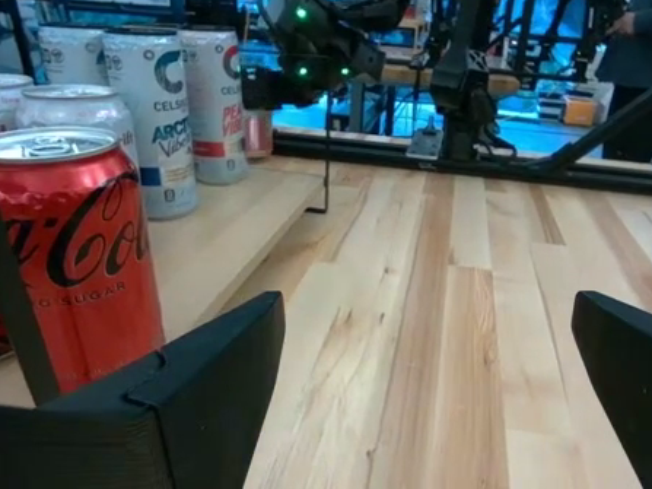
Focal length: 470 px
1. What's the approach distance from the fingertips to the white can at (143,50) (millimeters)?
~290 mm
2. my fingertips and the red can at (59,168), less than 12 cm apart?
No
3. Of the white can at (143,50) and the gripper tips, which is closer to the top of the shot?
The white can at (143,50)
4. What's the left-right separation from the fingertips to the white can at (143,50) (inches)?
Left 7.8 in
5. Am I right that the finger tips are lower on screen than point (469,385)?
No
